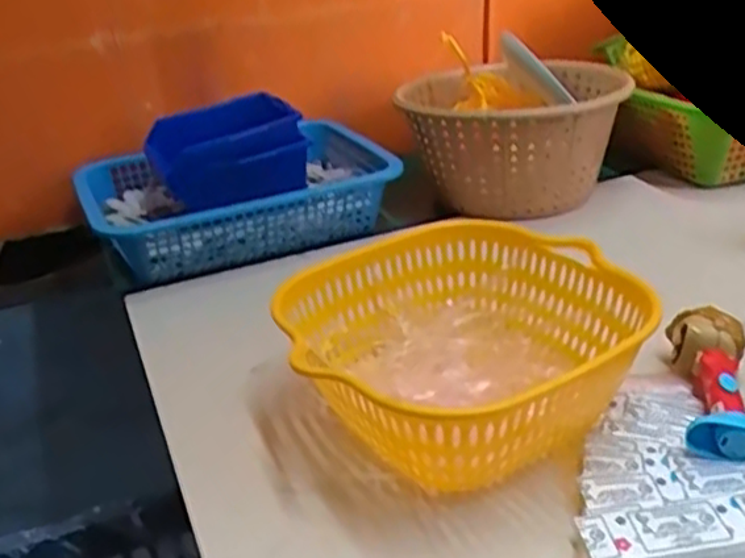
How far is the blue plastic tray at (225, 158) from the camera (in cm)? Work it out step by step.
Edge pixels: (153, 170), (303, 135)
Physical size ≈ 14.5 cm
Size in the image = √((303 - 153)² + (170 - 135)²) = 154 px
Focal length ≈ 790 px
Depth = focal length × physical size / size in the image = 790 × 14.5 / 154 = 74.4 cm
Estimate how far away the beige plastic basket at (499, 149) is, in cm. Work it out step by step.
Edge pixels: (396, 106), (634, 83)
Physical size ≈ 24.5 cm
Size in the image = √((634 - 396)² + (106 - 83)²) = 239 px
Depth = focal length × physical size / size in the image = 790 × 24.5 / 239 = 81.0 cm
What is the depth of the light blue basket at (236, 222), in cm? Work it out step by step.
Edge pixels: (90, 228), (403, 167)
Physical size ≈ 31.2 cm
Size in the image = √((403 - 90)² + (228 - 167)²) = 319 px
Depth = focal length × physical size / size in the image = 790 × 31.2 / 319 = 77.3 cm
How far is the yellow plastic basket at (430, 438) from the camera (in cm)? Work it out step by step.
Edge pixels: (271, 317), (662, 317)
Physical size ≈ 24.1 cm
Size in the image = 662 - 271 = 391 px
Depth = focal length × physical size / size in the image = 790 × 24.1 / 391 = 48.7 cm
